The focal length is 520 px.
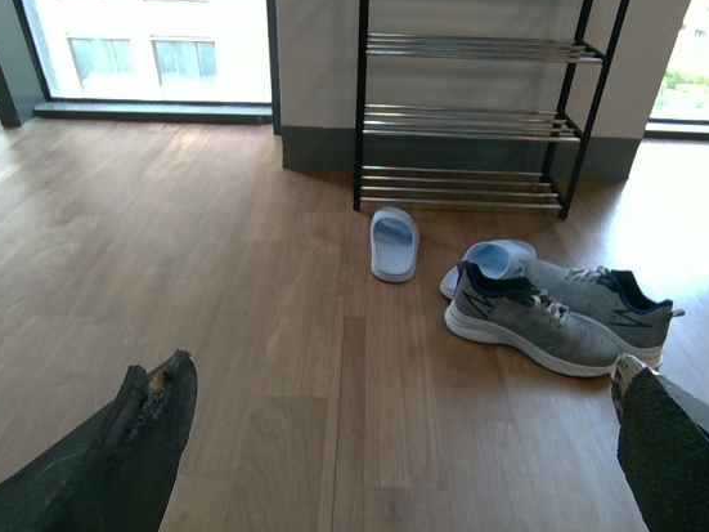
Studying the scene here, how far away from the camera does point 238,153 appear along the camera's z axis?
149.6cm

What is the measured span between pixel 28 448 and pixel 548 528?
64.6 cm

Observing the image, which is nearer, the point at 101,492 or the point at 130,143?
the point at 101,492

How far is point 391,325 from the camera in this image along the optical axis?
33.88 inches

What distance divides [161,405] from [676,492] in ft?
0.275

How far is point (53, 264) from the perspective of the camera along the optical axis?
101.0 cm

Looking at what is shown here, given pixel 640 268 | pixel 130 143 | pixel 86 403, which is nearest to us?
pixel 86 403

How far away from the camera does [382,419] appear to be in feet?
2.320

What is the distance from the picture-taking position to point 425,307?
2.961 feet

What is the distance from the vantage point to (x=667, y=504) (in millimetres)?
83

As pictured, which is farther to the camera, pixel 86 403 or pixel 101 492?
pixel 86 403

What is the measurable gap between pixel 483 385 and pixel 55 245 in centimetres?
90.2

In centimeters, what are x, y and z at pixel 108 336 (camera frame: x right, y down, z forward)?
(-40.1, 11.5, 83.3)

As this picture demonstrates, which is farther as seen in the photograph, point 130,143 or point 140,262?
point 130,143

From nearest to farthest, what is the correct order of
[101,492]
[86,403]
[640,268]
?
[101,492] → [86,403] → [640,268]

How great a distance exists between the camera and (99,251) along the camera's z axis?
3.448 feet

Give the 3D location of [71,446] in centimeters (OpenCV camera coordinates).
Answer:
(-4.0, 2.5, 7.2)

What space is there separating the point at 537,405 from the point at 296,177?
0.862 m

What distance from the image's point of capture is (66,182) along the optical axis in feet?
4.366

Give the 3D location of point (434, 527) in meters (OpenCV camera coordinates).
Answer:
(0.092, 0.300, 0.590)

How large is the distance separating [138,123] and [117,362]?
1200mm

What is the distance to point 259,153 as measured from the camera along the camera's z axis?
149.5 centimetres

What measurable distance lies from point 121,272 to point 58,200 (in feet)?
1.362
